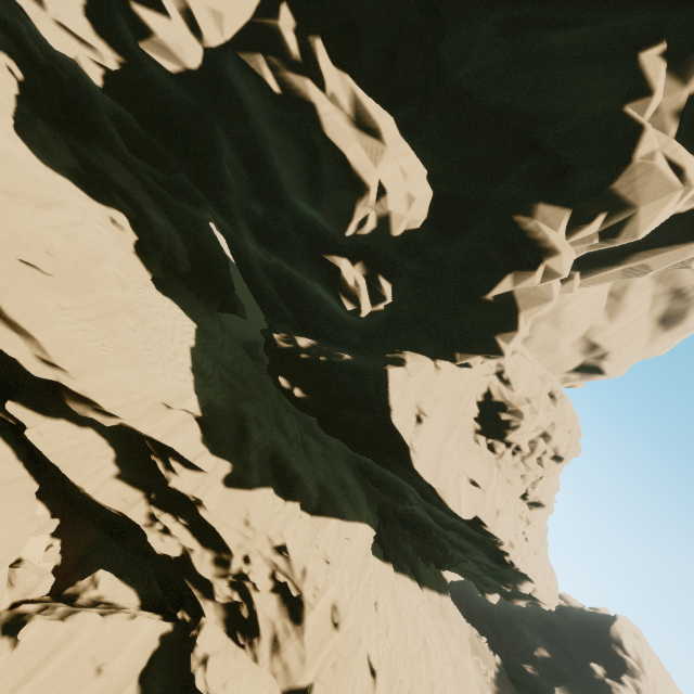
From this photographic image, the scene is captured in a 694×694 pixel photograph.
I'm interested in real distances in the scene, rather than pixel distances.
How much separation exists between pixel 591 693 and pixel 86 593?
6615cm

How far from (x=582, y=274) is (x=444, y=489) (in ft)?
43.7

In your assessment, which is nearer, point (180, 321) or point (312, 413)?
point (312, 413)

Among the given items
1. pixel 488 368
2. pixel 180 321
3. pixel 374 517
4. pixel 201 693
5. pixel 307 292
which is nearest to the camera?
pixel 201 693

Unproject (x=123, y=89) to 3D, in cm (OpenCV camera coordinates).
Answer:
(-700, -805, 1084)

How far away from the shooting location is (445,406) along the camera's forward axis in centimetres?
1523

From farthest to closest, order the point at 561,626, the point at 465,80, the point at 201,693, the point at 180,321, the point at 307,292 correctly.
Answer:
the point at 561,626
the point at 307,292
the point at 180,321
the point at 465,80
the point at 201,693

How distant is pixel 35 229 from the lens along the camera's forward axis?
9.51 meters

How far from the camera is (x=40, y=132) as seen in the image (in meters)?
11.2

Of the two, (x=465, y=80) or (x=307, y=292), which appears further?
(x=307, y=292)

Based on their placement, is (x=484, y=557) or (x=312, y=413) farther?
(x=484, y=557)

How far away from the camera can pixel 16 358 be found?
896 cm

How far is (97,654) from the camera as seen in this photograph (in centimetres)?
965

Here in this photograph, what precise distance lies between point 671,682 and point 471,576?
5282cm

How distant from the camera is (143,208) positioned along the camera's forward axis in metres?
14.2

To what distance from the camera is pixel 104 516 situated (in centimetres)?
1212

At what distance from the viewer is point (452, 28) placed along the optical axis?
11.8 m

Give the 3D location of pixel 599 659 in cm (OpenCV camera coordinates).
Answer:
(3740, 4640, 5147)

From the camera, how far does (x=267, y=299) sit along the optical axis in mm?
19781

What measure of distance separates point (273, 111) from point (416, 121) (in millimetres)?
5109

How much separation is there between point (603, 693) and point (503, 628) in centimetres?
1357

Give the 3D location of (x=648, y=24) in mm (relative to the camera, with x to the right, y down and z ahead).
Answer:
(8574, -9159, 9852)

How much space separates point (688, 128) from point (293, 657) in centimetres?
2186
